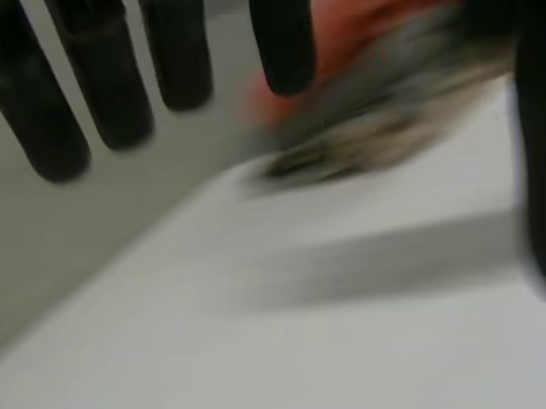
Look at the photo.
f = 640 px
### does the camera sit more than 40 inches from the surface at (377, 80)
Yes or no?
No.

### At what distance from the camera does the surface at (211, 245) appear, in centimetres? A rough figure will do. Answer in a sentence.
The z-distance from the camera to the surface at (211, 245) is 67 centimetres.

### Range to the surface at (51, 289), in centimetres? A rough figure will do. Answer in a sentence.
The estimated depth of the surface at (51, 289) from the camera is 76 centimetres.

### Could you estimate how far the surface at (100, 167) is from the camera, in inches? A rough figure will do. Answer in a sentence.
Seen from the camera, the surface at (100, 167) lies at a depth of 34 inches.

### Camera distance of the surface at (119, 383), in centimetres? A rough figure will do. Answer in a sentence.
Along the camera's viewing axis, the surface at (119, 383) is 46 centimetres out.

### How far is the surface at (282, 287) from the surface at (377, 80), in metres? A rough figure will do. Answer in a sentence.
A string stretched from the surface at (282, 287) to the surface at (377, 80) would measure 0.24 metres.

